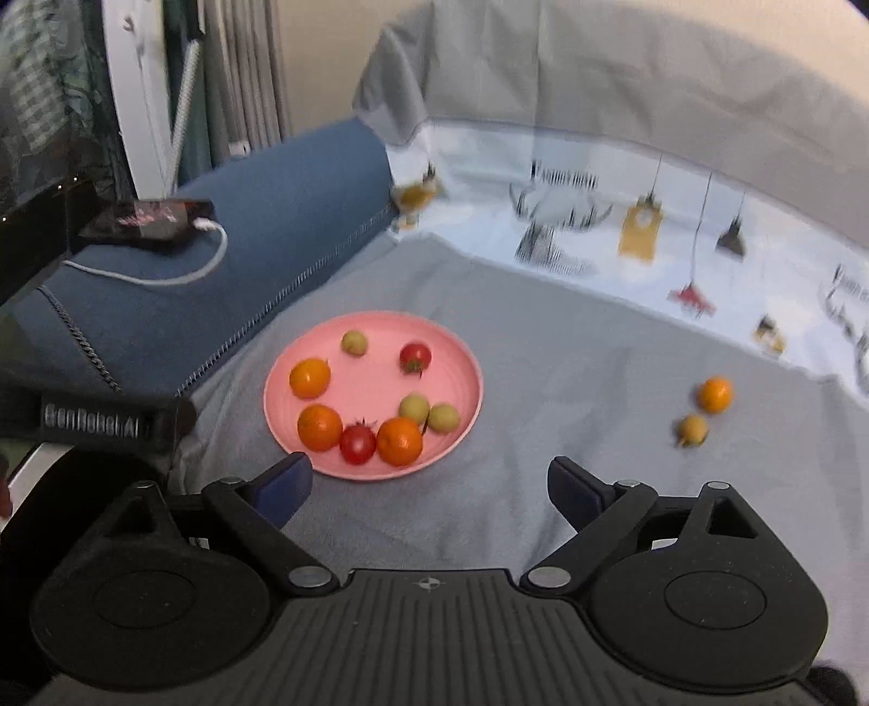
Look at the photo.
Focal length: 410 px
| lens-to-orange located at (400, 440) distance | 30 centimetres |
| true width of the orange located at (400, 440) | 3 centimetres |
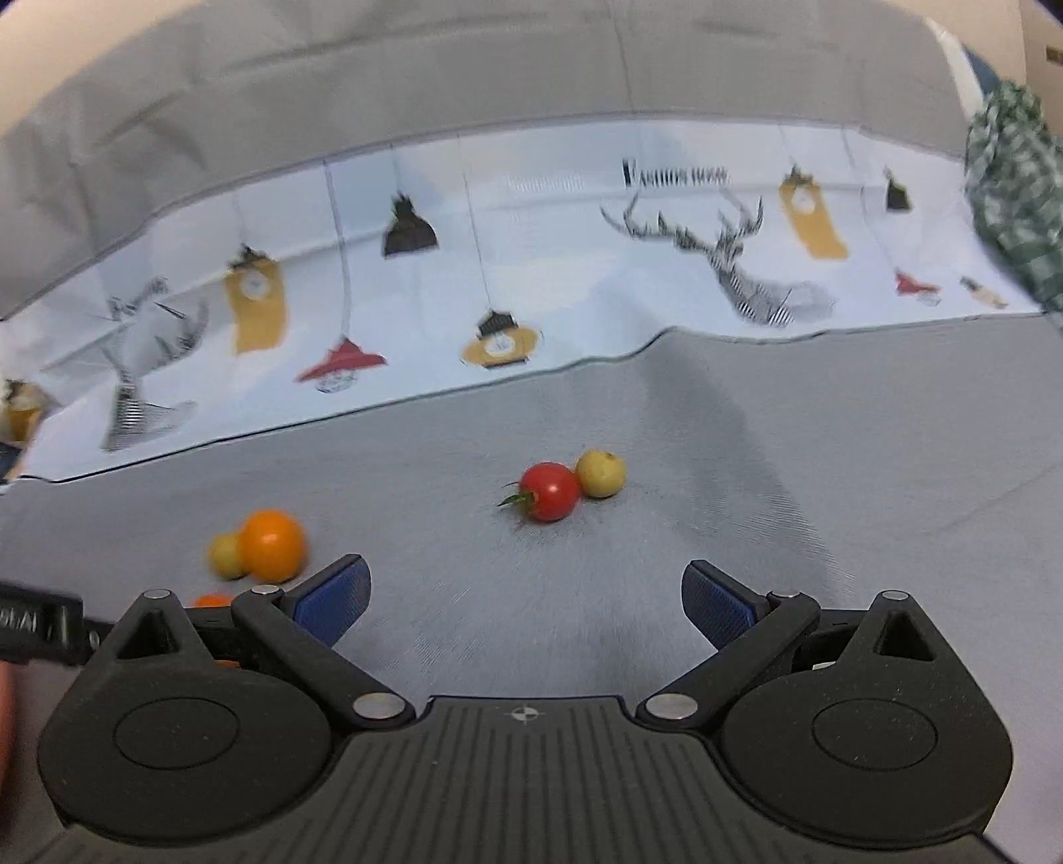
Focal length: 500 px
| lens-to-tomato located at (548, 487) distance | 24 centimetres |
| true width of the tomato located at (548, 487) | 3 centimetres |
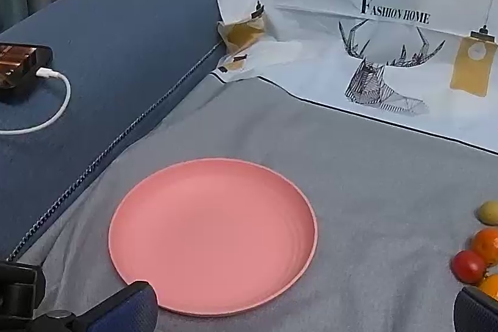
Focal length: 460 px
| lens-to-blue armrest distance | 49 centimetres |
